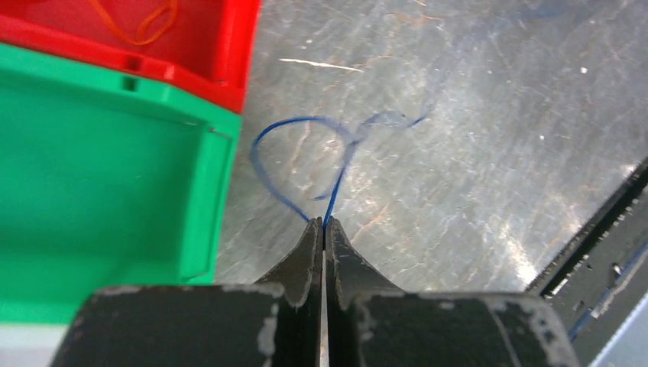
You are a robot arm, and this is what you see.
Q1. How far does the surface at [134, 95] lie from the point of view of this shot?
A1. 156mm

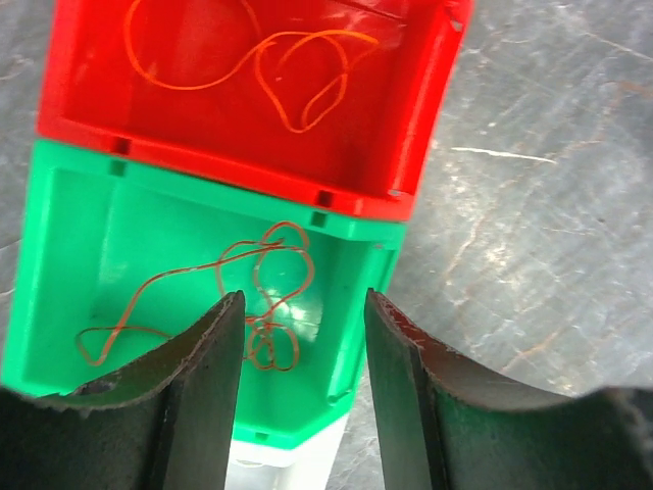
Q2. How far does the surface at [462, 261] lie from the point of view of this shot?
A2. 294mm

